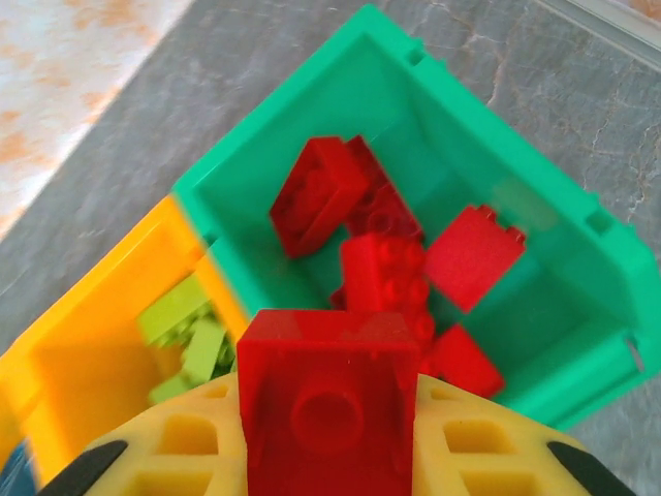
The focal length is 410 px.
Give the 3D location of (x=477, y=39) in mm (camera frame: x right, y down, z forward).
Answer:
(82, -118, 230)

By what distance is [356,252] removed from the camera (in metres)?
0.17

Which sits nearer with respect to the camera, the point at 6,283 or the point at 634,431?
the point at 634,431

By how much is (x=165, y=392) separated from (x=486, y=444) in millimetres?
202

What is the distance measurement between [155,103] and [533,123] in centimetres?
26.5

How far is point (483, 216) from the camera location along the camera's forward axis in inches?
7.09

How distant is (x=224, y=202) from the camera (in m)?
0.20

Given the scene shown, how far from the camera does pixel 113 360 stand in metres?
0.23

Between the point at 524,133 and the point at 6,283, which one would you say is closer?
the point at 524,133

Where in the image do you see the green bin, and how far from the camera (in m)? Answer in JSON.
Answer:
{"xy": [497, 134], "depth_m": 0.140}

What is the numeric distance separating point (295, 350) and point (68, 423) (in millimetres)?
192

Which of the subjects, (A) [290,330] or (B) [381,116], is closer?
(A) [290,330]

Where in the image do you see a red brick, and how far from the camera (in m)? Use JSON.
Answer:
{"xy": [324, 398], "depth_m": 0.060}

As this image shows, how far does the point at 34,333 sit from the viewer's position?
200 mm

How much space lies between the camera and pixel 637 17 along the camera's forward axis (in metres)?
0.22

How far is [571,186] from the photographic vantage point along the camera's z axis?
0.13 m

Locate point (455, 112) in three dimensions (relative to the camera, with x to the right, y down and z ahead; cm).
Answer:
(4.4, -4.8, 14.7)

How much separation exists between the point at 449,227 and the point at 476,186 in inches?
1.03

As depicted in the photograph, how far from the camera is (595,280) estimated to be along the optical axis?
0.15 meters
